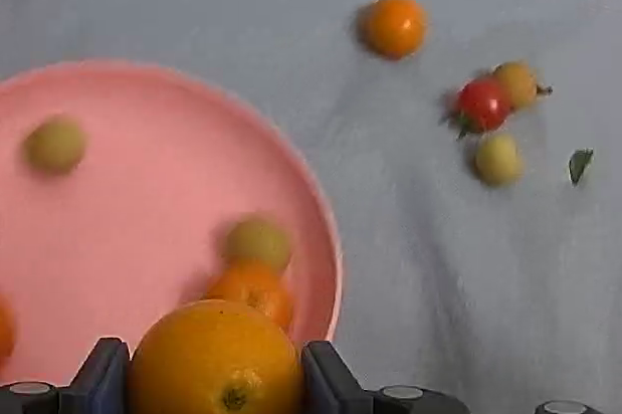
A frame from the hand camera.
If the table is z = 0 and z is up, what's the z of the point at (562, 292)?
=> Around 0.0 centimeters
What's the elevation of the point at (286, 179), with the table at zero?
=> Around 2.1 centimeters
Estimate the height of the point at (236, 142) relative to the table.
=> Around 1.9 centimeters
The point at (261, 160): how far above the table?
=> Around 1.9 centimeters
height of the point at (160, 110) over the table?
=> Around 1.8 centimeters
